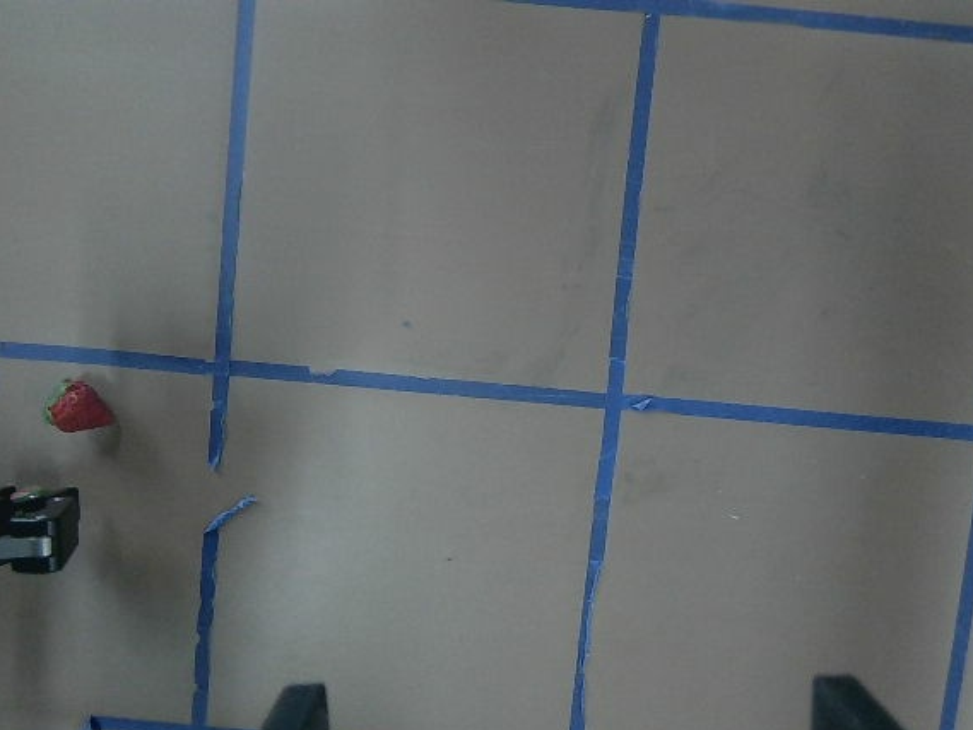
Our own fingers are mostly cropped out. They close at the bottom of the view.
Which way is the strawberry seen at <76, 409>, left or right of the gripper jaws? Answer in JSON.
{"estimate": "left"}

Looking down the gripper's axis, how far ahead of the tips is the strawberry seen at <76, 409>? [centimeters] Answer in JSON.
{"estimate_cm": 30.7}

